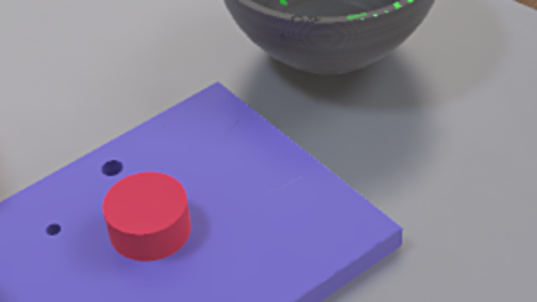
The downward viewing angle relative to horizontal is 44°.
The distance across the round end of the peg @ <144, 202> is 2.6 cm.
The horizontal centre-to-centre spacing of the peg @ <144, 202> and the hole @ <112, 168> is 3.2 cm.
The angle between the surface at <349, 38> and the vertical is 11°.
